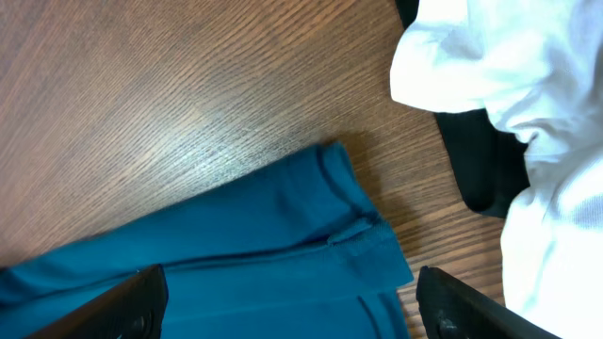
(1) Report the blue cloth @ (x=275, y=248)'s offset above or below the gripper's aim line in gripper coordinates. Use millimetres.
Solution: down: 68 millimetres
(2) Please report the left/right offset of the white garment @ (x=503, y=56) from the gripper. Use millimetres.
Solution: right: 73 millimetres
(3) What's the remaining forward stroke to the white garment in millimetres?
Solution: roughly 43 millimetres
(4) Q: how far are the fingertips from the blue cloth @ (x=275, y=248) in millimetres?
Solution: roughly 122 millimetres
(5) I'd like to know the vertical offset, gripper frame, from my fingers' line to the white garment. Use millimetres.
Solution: up: 63 millimetres
